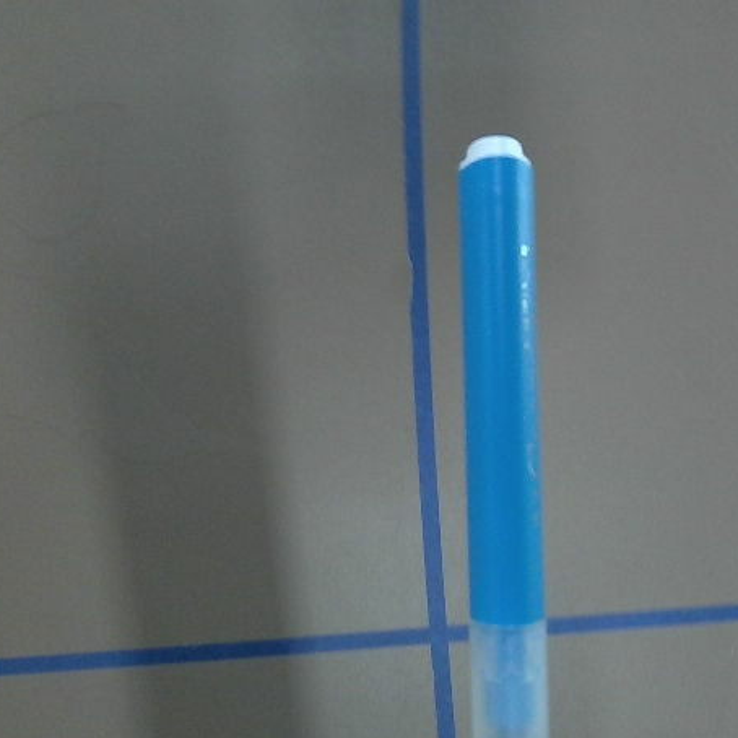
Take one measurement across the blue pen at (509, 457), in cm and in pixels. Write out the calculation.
Real size ≈ 1.4 cm
Edge pixels: (467, 459), (538, 457)
Apparent size = √((538 - 467)² + (459 - 457)²) = 71 px
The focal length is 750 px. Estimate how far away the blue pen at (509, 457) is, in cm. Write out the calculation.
Distance from the camera = focal length × real size / apparent size = 750 × 1.4 / 71 = 14.8 cm
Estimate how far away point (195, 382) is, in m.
0.42
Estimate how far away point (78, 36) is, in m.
0.40
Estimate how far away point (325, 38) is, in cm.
40.4
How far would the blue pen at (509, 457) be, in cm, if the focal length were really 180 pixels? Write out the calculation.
Distance from the camera = focal length × real size / apparent size = 180 × 1.4 / 71 = 3.5 cm
